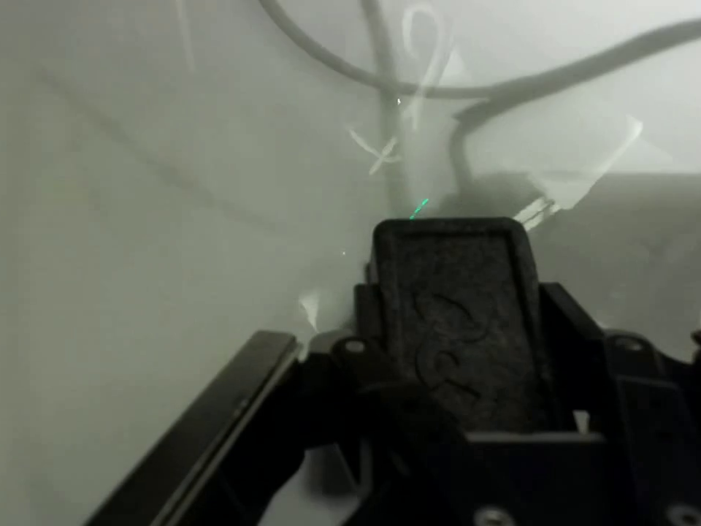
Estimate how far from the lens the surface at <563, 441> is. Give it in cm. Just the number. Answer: 9.4
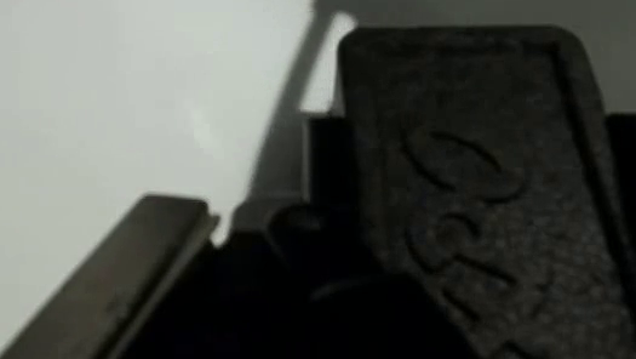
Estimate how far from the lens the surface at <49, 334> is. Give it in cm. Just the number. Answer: 10.0
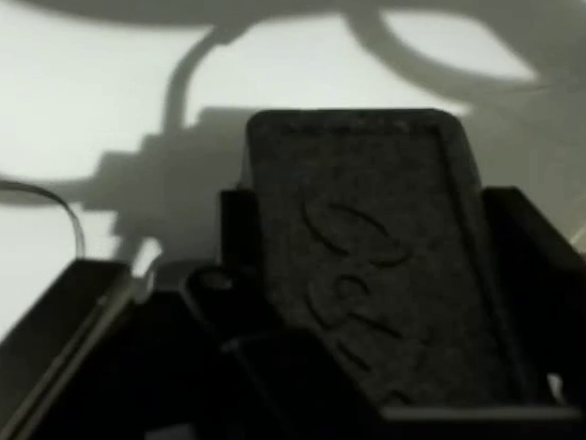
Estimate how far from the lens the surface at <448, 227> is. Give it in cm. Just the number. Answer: 15.6
